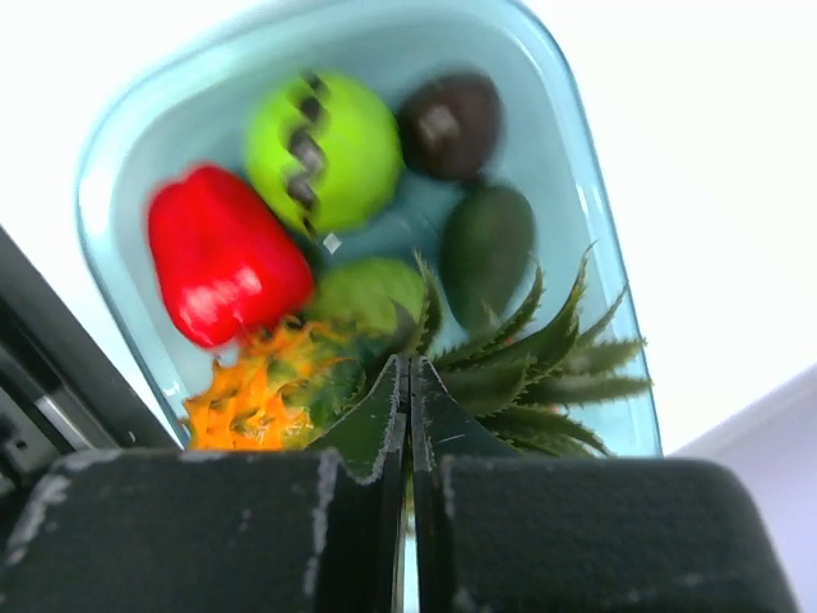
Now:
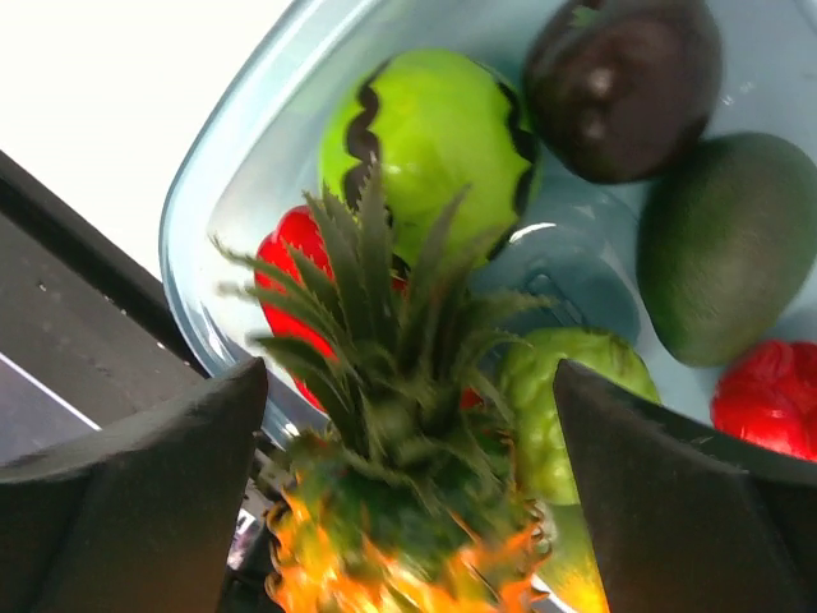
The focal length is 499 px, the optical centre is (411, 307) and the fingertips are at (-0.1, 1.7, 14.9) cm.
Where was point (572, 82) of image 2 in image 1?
[432, 119]
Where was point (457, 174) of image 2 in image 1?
[372, 155]
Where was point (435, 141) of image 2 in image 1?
[363, 132]
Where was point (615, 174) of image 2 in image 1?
[447, 177]
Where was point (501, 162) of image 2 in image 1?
[391, 156]
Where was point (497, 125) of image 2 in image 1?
[390, 134]
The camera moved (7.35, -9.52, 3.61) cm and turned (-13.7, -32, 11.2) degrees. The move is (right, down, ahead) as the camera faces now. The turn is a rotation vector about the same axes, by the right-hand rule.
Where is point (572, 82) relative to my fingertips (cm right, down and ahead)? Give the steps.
In image 1: (432, 119)
Lens distortion: small
Without the rotation = (432, 119) rotated by (13.7, 32, -11.2) degrees = (710, -128)
Disparity in y = -128 - 82 = -210 px
Pixels from centre = -128 - 307 = -435 px
Depth = (focal length * move down - pixels from centre * move ahead) / disparity = (499 * (-9.52) - (-435) * 3.61) / (-210) = (-4750.48 - (-1570.35)) / (-210) = -3180.13 / (-210) = 15.1 cm
Right of the camera = (x - centre x) * depth / focal length = (572 - 411) * 15.1 / 499 = 4.9 cm
Down from the camera = (y - centre y) * depth / focal length = (82 - 307) * 15.1 / 499 = -6.8 cm
From the fingertips = (right, down, depth) - fingertips = (4.9, -6.8, 15.1) - (-0.1, 1.7, 14.9) = (5.0, -8.5, 0.2) cm
Is that point where the fingertips would close? no
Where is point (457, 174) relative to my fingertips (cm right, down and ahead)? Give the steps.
In image 1: (372, 155)
Lens distortion: small
Without the rotation = (372, 155) rotated by (13.7, 32, -11.2) degrees = (631, -35)
Disparity in y = -35 - 174 = -209 px
Pixels from centre = -35 - 307 = -342 px
Depth = (focal length * move down - pixels from centre * move ahead) / disparity = (499 * (-9.52) - (-342) * 3.61) / (-209) = (-4750.48 - (-1234.62)) / (-209) = -3515.86 / (-209) = 16.8 cm
Right of the camera = (x - centre x) * depth / focal length = (457 - 411) * 16.8 / 499 = 1.5 cm
Down from the camera = (y - centre y) * depth / focal length = (174 - 307) * 16.8 / 499 = -4.5 cm
From the fingertips = (right, down, depth) - fingertips = (1.5, -4.5, 16.8) - (-0.1, 1.7, 14.9) = (1.6, -6.2, 1.9) cm
Is that point where the fingertips would close? no
